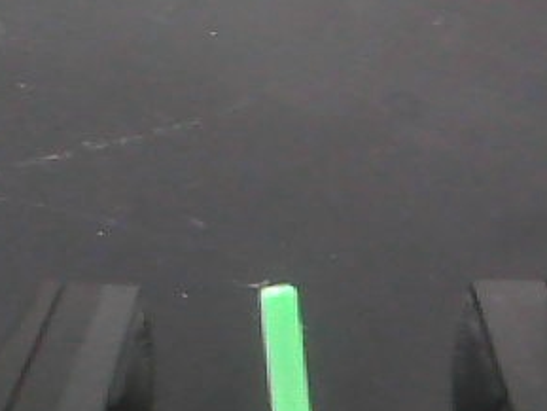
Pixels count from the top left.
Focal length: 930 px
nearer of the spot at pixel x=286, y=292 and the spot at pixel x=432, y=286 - The spot at pixel x=286, y=292
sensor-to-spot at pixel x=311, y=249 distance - 28.0 cm
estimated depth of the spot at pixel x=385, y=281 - 27.4 cm
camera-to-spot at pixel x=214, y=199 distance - 28.9 cm
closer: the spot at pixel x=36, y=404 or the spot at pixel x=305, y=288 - The spot at pixel x=36, y=404
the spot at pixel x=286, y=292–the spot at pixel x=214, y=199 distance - 13.4 cm
